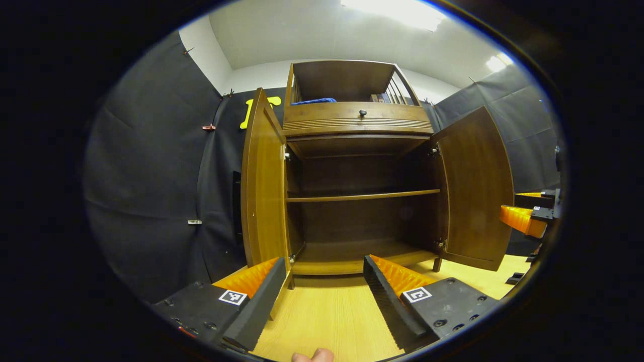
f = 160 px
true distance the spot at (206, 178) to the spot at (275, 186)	30.1 inches
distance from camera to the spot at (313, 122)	21.3 inches
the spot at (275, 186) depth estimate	17.1 inches
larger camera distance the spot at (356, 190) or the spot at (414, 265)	the spot at (356, 190)
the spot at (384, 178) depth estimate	34.7 inches
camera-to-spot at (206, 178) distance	34.2 inches
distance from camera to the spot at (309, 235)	34.6 inches
